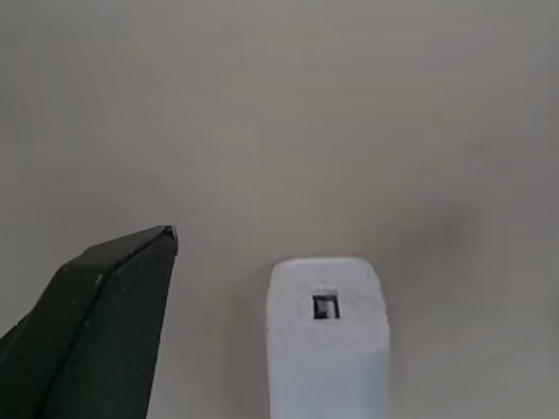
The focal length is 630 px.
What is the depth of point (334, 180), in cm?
12.2
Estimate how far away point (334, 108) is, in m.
0.117
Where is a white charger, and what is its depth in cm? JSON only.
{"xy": [326, 395], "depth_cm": 10.7}
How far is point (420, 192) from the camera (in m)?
0.124
